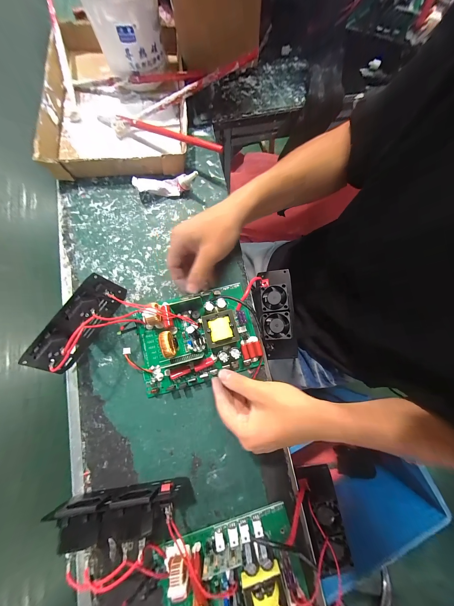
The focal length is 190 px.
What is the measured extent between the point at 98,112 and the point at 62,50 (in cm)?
13.6

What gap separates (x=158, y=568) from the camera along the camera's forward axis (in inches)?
9.04

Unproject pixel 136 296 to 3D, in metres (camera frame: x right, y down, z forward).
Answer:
(-0.140, -0.010, 0.300)

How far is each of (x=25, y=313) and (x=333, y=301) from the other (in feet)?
4.399

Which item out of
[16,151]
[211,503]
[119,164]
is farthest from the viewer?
[16,151]

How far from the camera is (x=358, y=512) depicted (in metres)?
0.600

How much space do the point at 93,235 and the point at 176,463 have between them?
1.195ft

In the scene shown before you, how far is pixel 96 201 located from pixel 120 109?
7.48 inches

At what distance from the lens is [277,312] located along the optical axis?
29.2cm

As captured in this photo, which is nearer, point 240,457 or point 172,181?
point 240,457

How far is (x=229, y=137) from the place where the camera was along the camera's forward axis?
40.2cm

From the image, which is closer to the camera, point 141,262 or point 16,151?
point 141,262

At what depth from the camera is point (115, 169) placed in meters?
0.322

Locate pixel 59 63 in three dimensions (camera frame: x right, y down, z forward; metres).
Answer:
(-0.305, -0.436, 0.352)

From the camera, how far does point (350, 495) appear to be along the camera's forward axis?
25.08 inches

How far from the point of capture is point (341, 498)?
62.9 cm

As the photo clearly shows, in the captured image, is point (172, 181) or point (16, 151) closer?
point (172, 181)

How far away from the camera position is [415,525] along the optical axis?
0.615 metres

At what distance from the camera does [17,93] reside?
0.692 m

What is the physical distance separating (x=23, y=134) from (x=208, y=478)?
1431 mm

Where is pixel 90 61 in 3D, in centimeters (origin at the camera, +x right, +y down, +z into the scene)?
(-27.8, -49.1, 39.2)

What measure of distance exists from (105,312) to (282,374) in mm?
365

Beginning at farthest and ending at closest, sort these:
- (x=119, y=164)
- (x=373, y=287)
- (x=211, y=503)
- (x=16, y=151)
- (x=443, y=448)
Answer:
1. (x=16, y=151)
2. (x=373, y=287)
3. (x=119, y=164)
4. (x=211, y=503)
5. (x=443, y=448)
